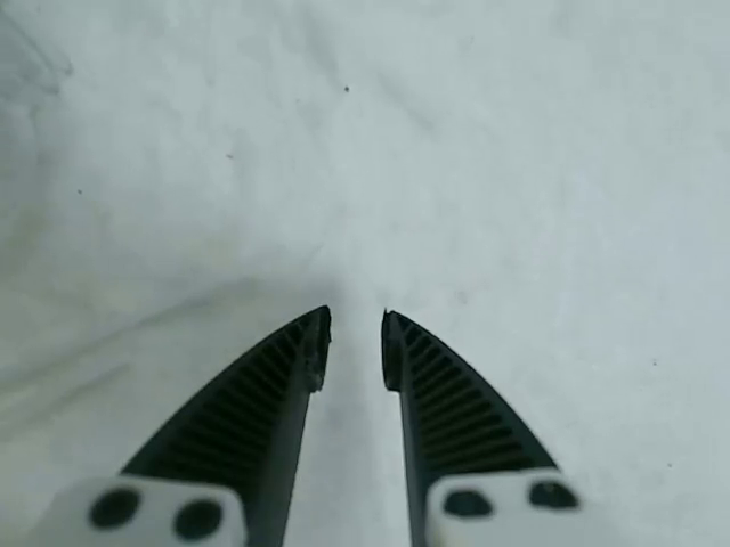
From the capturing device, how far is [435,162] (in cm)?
14.9

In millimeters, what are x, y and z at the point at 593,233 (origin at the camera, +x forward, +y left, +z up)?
(158, -67, 13)

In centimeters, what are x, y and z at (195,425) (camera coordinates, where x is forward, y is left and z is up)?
(9.2, 3.2, -2.7)

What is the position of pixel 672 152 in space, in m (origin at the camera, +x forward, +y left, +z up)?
(0.158, -0.090, 0.037)

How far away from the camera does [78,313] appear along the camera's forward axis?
0.465ft

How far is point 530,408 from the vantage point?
0.533ft

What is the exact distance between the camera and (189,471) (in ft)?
0.273

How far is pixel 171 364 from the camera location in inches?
5.84

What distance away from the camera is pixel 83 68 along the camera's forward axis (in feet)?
0.441

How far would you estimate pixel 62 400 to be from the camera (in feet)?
0.477

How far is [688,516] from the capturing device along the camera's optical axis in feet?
0.568

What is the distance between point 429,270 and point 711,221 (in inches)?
3.57

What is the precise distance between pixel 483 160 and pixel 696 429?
0.370 feet

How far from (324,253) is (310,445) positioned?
58 mm

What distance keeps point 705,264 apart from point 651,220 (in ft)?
0.077

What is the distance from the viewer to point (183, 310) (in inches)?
5.76

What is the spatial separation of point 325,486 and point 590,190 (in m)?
0.120

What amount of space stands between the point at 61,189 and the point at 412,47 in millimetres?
103
